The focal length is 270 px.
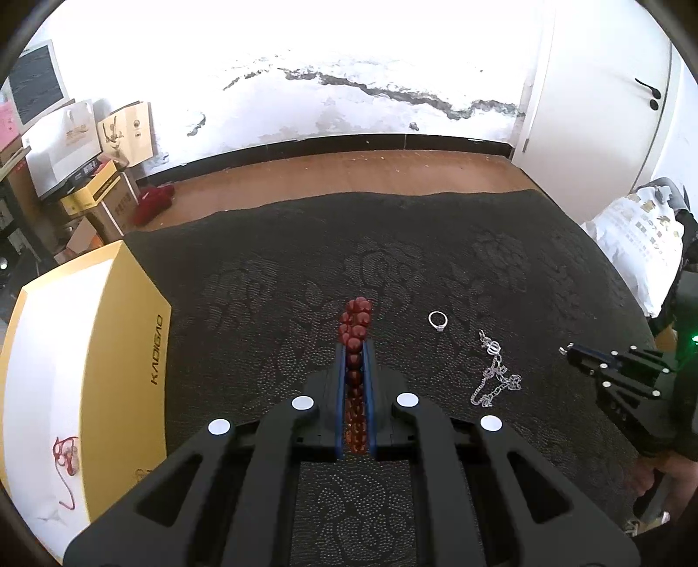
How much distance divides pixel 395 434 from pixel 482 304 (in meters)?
0.234

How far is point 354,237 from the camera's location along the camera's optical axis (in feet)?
1.059

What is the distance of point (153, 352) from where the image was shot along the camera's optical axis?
7.66 inches

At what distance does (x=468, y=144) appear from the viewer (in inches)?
56.48

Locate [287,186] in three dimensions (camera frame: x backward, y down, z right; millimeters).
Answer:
(-1196, -456, -297)

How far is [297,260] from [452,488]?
27.8 cm

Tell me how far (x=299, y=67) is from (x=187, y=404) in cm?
142.1

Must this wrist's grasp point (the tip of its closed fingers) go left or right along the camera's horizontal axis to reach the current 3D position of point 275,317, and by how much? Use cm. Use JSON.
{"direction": "left", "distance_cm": 7.2}

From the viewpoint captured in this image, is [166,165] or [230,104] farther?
[166,165]

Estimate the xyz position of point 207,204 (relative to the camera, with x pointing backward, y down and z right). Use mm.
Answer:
(-1137, -378, -692)

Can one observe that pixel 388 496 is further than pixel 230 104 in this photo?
No

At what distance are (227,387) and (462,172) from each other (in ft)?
4.976

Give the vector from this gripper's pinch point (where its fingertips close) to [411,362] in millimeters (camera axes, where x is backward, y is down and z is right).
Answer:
(-96, 36, 55)

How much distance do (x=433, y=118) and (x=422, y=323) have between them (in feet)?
4.951

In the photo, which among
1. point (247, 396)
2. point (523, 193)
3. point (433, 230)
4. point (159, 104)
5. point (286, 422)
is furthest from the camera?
point (159, 104)

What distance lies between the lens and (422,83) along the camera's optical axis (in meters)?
1.127

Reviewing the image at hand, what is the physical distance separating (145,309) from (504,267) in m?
0.402

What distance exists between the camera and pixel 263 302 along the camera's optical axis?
0.264 metres

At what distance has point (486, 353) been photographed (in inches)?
9.00

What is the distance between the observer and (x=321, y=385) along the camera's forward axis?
0.092 metres

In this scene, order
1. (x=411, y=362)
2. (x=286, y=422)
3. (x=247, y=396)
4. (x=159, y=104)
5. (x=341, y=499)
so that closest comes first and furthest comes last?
(x=286, y=422) < (x=341, y=499) < (x=247, y=396) < (x=411, y=362) < (x=159, y=104)

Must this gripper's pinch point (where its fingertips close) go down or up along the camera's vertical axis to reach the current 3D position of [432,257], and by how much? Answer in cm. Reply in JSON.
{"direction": "up", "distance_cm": 6.4}

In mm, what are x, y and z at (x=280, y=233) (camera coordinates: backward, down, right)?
(-328, -62, -88)

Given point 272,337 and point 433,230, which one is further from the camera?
point 433,230

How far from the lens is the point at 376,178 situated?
1.235 m

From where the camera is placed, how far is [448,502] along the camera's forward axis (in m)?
0.040

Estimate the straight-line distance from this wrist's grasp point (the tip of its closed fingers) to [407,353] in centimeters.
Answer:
11.8
